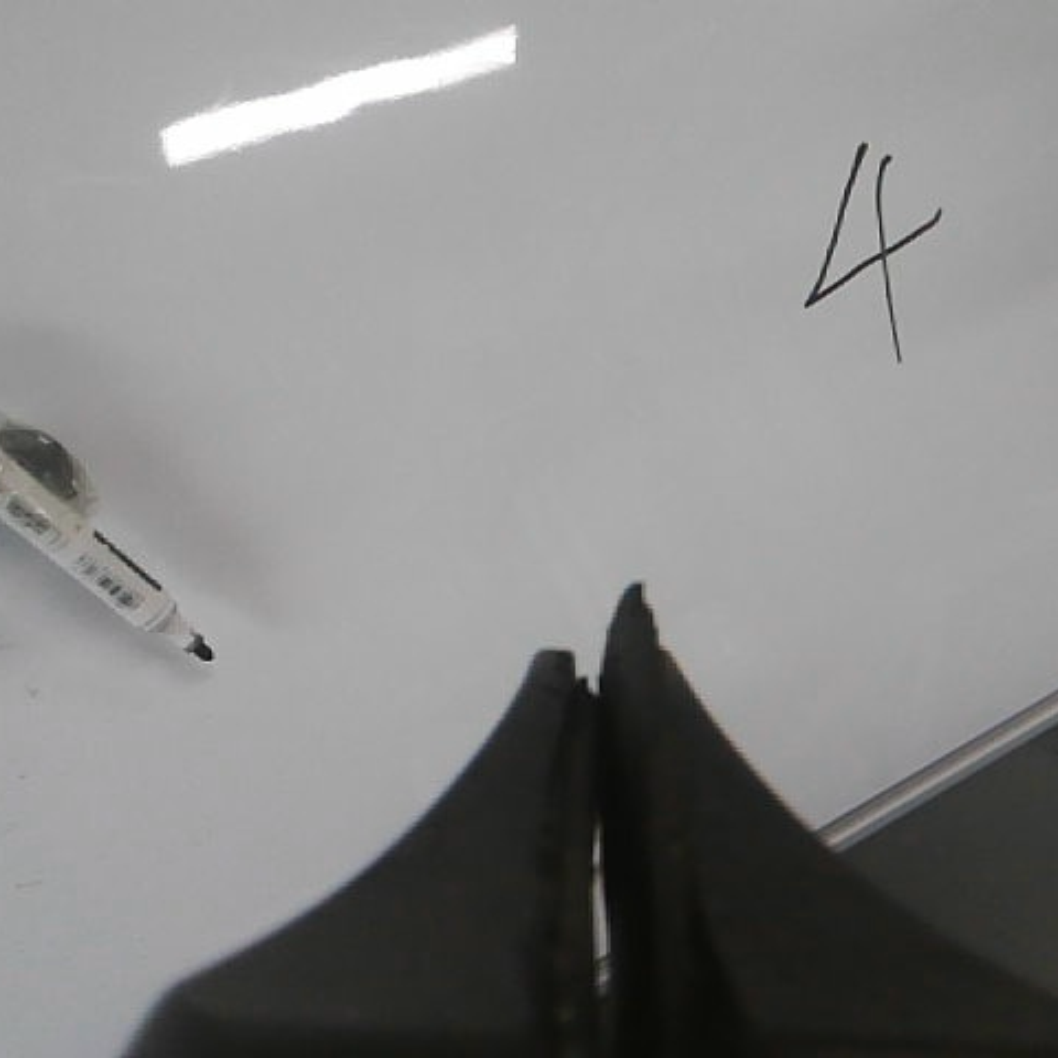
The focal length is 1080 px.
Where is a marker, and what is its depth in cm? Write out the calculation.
Pixel: (12, 468)
Edge pixels: (29, 540), (83, 470)
Size in the image = sqrt((83 - 29)^2 + (540 - 470)^2) = 88 px
True size: about 2.7 cm
Distance = focal length * true size / size in the image = 1080 * 2.7 / 88 = 33.1 cm
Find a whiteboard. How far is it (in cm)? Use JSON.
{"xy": [426, 369], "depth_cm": 38.0}
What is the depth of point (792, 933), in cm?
6.3
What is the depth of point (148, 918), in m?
0.384
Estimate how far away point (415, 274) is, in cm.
37.1
